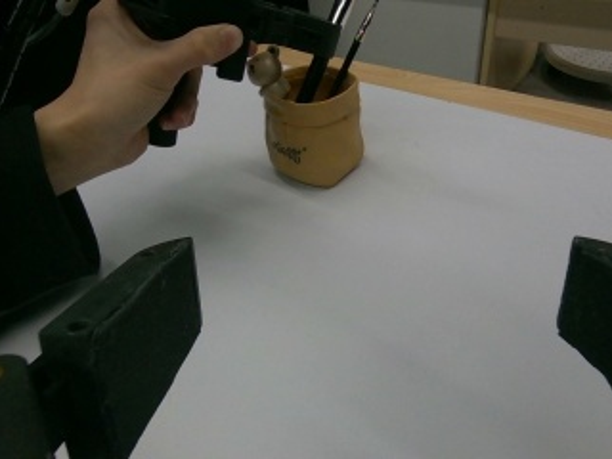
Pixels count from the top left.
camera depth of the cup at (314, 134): 32 cm
